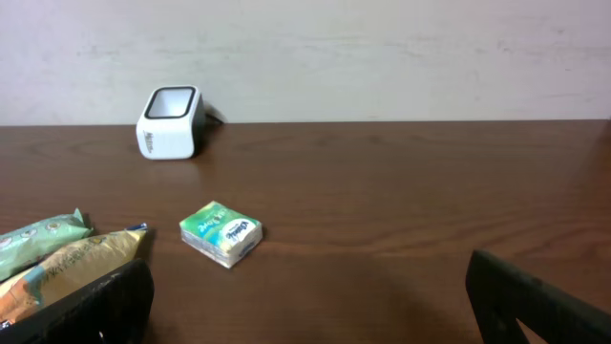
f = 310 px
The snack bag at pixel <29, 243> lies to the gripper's left.
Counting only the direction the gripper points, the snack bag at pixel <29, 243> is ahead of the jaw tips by 7 in.
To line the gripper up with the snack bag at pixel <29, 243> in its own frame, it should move 10 in left and 5 in down.
